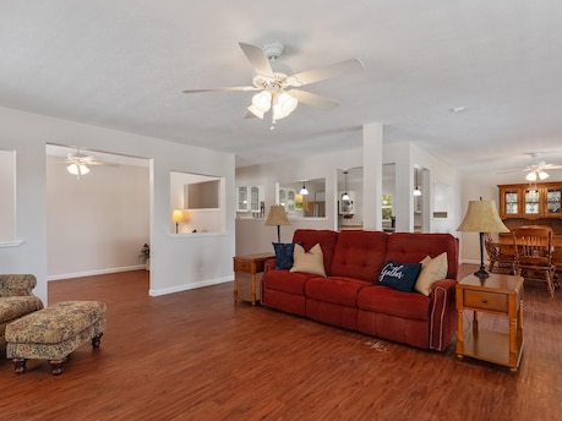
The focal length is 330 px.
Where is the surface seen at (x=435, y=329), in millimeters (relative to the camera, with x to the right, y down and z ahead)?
(1379, 1083, 3153)

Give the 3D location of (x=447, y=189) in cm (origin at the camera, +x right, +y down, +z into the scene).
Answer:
(395, -52, 840)

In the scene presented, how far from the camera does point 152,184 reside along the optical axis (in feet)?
17.0

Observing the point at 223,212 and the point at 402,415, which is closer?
the point at 402,415

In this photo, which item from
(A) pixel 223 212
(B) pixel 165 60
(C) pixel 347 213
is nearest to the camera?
(B) pixel 165 60

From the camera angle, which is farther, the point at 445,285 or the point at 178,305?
the point at 178,305

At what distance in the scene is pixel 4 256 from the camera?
11.6ft

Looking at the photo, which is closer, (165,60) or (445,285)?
(165,60)

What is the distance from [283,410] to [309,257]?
238 cm

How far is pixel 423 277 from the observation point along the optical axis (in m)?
3.44

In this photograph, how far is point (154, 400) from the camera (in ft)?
7.25

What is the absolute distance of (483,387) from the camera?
101 inches

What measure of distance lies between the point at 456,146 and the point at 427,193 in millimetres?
1145

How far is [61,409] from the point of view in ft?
6.73

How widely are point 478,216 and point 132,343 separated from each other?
140 inches

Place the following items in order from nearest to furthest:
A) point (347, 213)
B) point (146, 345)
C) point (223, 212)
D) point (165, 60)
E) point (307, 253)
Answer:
1. point (165, 60)
2. point (146, 345)
3. point (307, 253)
4. point (223, 212)
5. point (347, 213)

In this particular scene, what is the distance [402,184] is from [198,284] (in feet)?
12.8

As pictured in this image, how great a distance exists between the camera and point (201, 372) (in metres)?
2.63

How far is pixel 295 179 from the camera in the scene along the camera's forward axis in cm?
730

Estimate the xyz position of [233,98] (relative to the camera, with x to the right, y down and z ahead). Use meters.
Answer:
(-0.53, -1.20, 3.54)

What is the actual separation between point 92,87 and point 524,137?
6.17m

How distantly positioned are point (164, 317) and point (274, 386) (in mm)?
2124

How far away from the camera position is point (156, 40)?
2.35m
